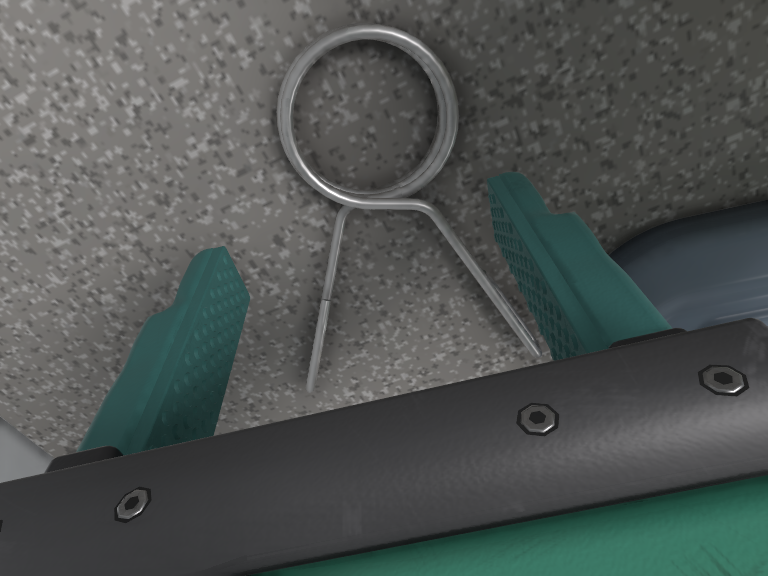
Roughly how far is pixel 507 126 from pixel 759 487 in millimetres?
157

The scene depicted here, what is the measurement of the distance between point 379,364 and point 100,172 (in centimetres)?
14.1

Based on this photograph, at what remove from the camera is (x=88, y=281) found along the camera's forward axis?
0.215 meters

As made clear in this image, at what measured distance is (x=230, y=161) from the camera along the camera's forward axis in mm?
189

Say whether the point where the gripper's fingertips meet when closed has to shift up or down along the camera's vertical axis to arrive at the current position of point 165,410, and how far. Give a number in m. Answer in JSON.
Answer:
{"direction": "down", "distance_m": 0.038}

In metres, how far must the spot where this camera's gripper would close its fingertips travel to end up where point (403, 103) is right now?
0.059

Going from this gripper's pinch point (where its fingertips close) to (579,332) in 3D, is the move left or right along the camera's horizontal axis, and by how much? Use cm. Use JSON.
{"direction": "right", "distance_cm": 4.0}

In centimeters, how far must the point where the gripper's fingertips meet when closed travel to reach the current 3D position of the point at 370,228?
5.4

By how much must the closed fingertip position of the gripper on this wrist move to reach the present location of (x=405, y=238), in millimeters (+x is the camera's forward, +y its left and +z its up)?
(56, -15, 6)

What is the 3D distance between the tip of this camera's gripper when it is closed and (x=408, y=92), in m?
0.061

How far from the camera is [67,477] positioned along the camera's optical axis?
7.0cm

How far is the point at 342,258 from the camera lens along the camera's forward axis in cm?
21.2

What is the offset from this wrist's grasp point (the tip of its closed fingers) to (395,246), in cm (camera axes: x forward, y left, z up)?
(5.8, -1.1, 0.3)

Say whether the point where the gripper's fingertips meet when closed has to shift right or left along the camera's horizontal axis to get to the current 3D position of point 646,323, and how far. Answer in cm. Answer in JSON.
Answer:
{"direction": "right", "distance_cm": 4.9}

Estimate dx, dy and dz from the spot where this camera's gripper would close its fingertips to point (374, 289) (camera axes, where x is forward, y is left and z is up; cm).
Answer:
(6.9, -0.3, -1.5)

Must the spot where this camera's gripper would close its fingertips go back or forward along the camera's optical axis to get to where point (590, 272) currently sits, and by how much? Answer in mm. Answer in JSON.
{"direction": "back", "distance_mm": 55}

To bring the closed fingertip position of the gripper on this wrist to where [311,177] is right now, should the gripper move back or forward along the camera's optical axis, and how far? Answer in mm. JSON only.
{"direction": "forward", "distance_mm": 24}

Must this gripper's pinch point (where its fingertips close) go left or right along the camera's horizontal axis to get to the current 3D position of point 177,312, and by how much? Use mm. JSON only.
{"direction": "left", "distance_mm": 43}

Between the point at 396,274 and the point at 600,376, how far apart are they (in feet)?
0.518

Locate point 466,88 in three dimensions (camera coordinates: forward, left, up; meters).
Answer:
(0.177, -0.029, 0.069)
